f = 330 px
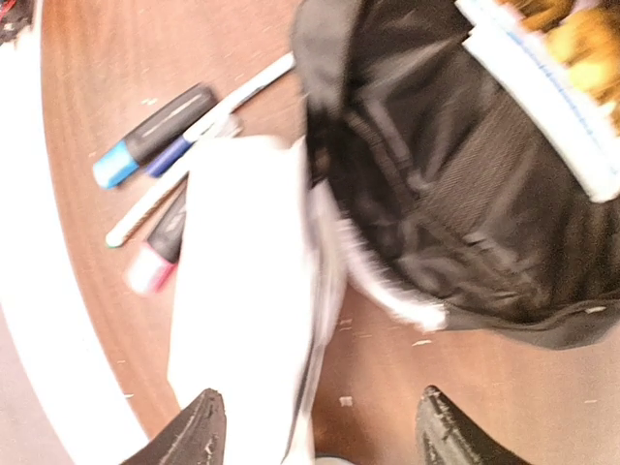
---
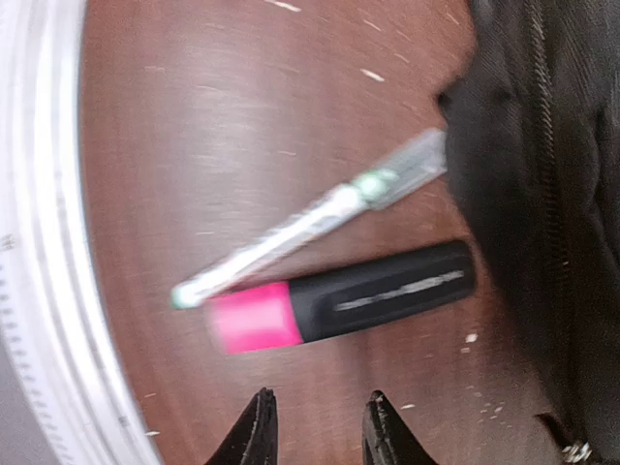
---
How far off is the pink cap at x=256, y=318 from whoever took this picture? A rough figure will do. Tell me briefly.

Roughly 12 cm.

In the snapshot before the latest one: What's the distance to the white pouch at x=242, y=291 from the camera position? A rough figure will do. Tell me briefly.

Maybe 13 cm.

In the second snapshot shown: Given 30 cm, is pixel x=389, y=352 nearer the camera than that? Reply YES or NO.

YES

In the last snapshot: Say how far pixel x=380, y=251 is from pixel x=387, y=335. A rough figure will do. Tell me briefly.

I'd say 4 cm.

